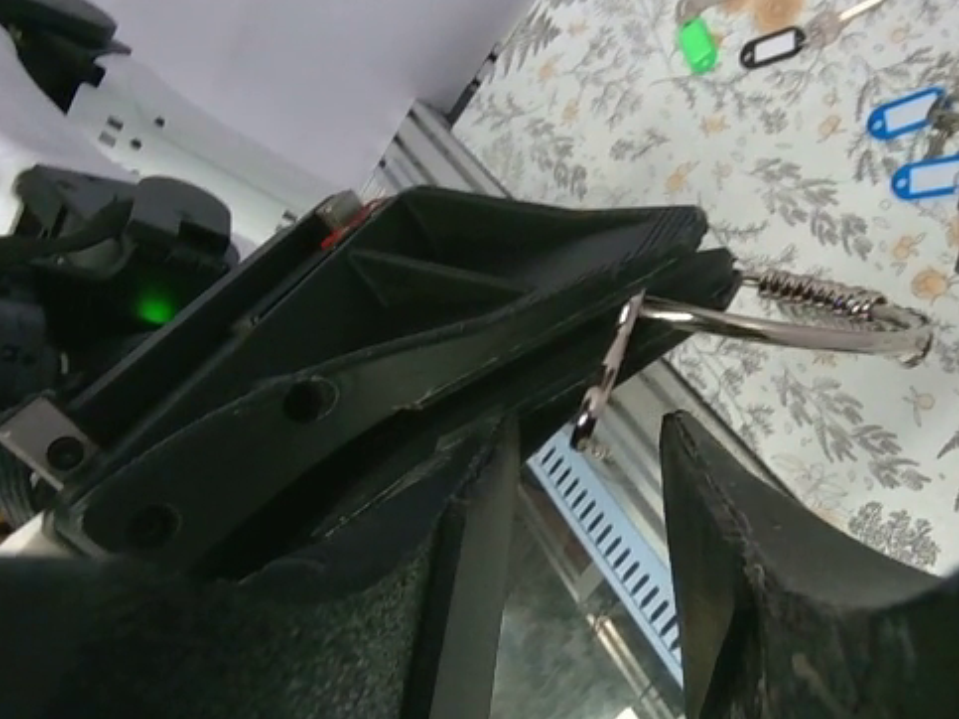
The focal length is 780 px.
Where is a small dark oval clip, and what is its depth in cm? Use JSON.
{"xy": [779, 44], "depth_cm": 52.8}
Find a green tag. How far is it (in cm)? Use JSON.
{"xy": [695, 42], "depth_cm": 57.4}
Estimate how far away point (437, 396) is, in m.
0.146
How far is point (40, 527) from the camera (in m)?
0.140
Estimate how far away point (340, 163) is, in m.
0.791
